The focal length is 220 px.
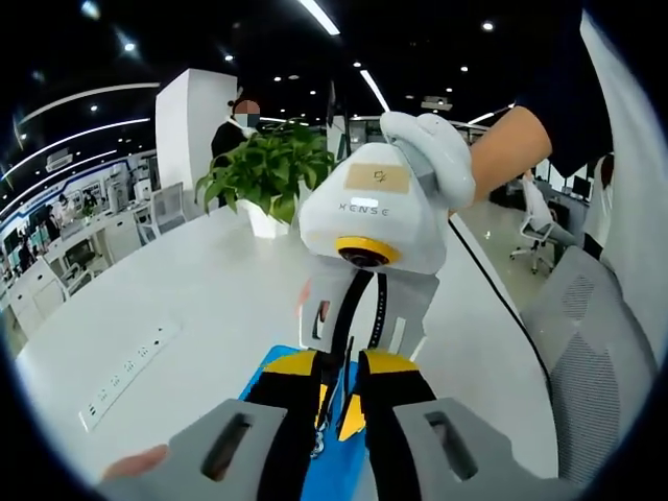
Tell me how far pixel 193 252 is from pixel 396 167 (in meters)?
0.677

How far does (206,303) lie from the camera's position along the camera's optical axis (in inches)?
14.17

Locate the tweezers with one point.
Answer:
(346, 382)

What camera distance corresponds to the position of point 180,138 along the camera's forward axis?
215.7 centimetres

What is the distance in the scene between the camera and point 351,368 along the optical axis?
7.76 inches

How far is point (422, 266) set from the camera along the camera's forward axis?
0.323ft

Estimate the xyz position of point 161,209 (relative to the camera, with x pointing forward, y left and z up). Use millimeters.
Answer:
(1761, 1884, 452)

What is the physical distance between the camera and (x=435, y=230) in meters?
0.085

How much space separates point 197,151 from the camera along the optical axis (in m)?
2.353

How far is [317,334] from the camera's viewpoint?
140mm

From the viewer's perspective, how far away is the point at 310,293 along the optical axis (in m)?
0.143

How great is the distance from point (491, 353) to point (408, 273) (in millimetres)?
242

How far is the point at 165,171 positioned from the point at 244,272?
3397mm

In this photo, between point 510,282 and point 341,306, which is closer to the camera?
point 341,306

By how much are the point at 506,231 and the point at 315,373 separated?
388.8 centimetres

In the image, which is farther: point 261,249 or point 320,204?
point 261,249

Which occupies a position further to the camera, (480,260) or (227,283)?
(480,260)

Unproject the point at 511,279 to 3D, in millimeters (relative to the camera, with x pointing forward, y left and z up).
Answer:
(1699, -1738, -275)
